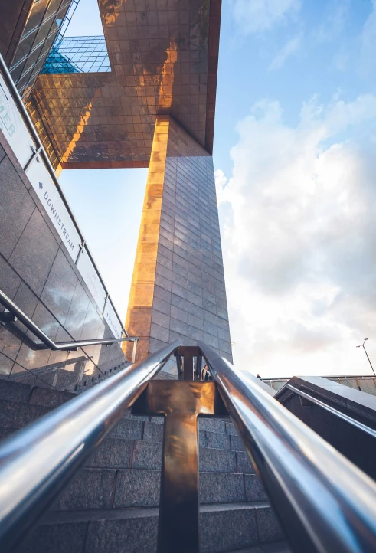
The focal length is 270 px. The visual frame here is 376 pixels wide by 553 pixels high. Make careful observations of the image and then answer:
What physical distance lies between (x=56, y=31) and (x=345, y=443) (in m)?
15.8

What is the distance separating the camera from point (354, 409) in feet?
8.39

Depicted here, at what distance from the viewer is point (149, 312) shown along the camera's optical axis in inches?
330

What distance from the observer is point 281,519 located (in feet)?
1.28

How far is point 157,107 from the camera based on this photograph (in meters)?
15.6

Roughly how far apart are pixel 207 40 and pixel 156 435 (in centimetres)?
1661

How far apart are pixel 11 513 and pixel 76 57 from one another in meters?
21.5

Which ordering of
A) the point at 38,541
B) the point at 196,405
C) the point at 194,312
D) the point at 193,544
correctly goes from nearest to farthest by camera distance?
the point at 193,544 → the point at 196,405 → the point at 38,541 → the point at 194,312

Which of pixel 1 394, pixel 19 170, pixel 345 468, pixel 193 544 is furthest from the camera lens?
pixel 19 170

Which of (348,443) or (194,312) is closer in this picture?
(348,443)

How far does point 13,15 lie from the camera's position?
7447 millimetres

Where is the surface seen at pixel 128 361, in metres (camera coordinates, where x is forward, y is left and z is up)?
(7.36, 1.64, -2.32)

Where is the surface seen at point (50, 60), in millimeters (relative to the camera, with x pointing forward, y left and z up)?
(14679, 7551, 11907)

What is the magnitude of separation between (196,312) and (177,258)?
2.19 meters

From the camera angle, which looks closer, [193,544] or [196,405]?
[193,544]

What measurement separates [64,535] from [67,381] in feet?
11.8

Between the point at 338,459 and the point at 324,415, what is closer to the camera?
the point at 338,459

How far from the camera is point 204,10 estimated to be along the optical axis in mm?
12151

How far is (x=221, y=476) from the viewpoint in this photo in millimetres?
2135

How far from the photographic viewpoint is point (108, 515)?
142cm

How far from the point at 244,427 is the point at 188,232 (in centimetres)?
1114

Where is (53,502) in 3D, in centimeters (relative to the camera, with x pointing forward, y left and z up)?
(40, 20, -34)

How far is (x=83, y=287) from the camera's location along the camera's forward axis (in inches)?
213
